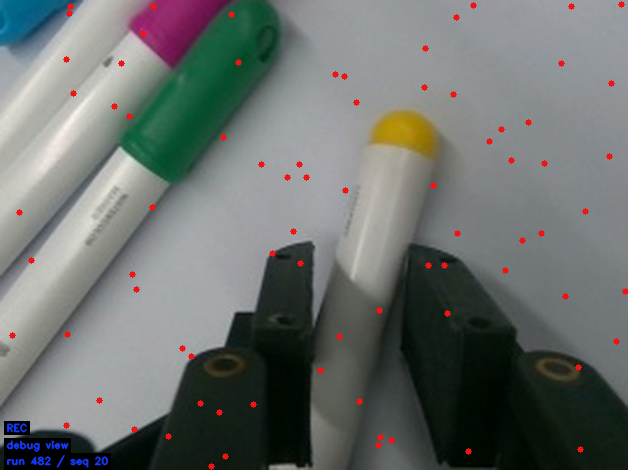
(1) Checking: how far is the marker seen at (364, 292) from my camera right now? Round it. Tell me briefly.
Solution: Close to 4 inches.
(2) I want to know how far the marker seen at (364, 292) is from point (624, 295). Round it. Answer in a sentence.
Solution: The distance is about 2 inches.
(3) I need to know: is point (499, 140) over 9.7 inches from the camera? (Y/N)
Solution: N
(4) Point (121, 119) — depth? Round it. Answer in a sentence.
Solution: It's about 5 inches away.
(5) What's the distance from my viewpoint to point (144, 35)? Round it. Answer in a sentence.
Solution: The depth is 5 inches.
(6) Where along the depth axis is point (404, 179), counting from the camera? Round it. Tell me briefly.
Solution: 4 inches from the camera.
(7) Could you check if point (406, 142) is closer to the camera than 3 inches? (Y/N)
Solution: N
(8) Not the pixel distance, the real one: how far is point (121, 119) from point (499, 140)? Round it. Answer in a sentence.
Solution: My estimate is 4 inches.
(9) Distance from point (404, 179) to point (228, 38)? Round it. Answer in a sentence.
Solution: I'd say 2 inches.
